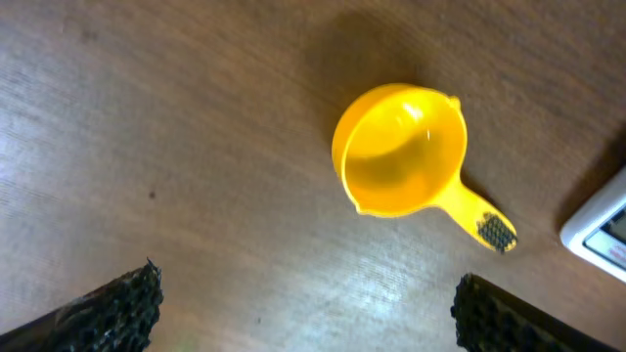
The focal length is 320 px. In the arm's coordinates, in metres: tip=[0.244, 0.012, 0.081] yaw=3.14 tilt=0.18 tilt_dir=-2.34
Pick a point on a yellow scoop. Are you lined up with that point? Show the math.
Yellow scoop: at (401, 132)
Spot straight below the gripper: (292, 183)
Gap right in the image ≈ 0.060 m
Gap up in the image ≈ 0.030 m
Image right, in the arm's axes = (cos(yaw), sin(yaw)) = (cos(3.14), sin(3.14)) = (-1.000, 0.002)
Image up, in the arm's axes = (-sin(yaw), cos(yaw)) = (-0.002, -1.000)
Move = gap right × image right + gap up × image up = 0.060 × (-1.000, 0.002) + 0.030 × (-0.002, -1.000) = (-0.060, -0.030) m
Goal = tip + move = (0.244, 0.012) + (-0.060, -0.030) = (0.184, -0.018) m
Distance to move = √((-0.060)² + (-0.030)²) = 0.067 m
Lined up (within 0.02 m)? 0.067 ≥ 0.02, so no
